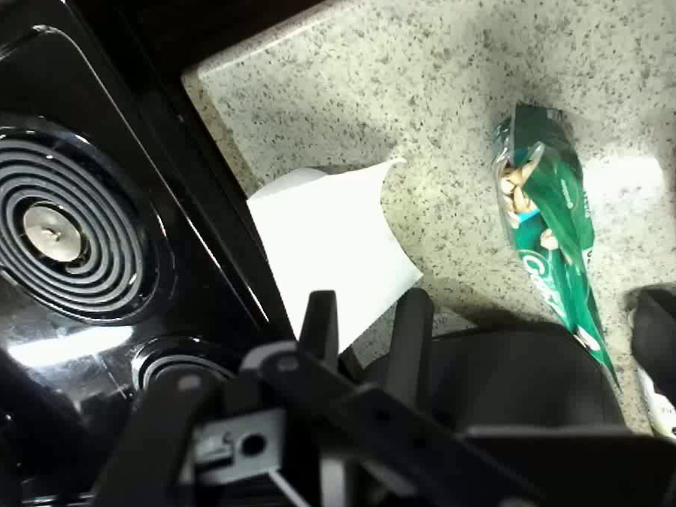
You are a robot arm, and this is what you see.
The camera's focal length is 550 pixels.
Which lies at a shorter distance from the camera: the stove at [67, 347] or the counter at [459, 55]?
the counter
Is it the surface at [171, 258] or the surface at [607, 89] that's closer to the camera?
the surface at [607, 89]
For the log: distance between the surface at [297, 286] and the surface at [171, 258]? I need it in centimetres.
17.5cm
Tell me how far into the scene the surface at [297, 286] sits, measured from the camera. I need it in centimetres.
41.6cm
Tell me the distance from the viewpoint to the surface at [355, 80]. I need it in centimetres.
45.0cm
